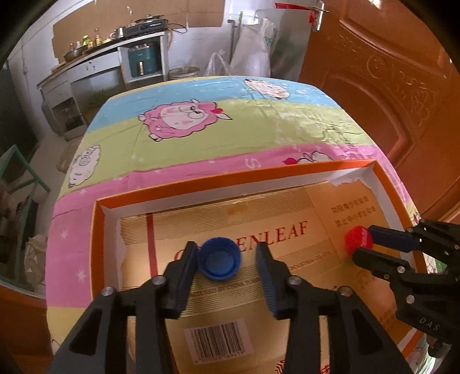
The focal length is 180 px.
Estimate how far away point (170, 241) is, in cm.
12.9
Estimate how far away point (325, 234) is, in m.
0.140
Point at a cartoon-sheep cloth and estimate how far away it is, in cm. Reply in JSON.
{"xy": [230, 129], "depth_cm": 21.1}
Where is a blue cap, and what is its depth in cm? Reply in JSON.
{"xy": [220, 257], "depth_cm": 11.9}
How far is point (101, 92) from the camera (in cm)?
108.6
